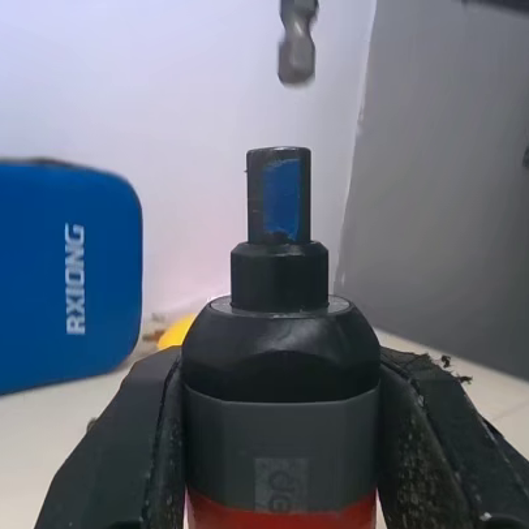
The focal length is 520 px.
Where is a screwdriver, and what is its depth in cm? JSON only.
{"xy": [280, 430], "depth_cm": 7.4}
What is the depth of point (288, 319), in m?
0.076
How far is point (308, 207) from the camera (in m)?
0.080
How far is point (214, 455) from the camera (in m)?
0.078
